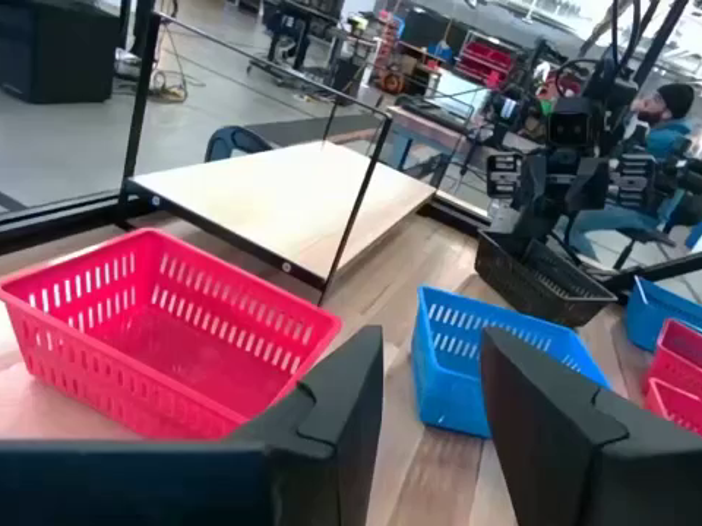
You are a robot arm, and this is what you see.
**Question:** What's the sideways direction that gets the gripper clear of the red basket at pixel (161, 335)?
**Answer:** right

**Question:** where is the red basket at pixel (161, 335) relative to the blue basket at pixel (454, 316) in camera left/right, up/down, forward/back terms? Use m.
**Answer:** left: 0.209 meters, down: 0.004 meters and back: 0.091 meters

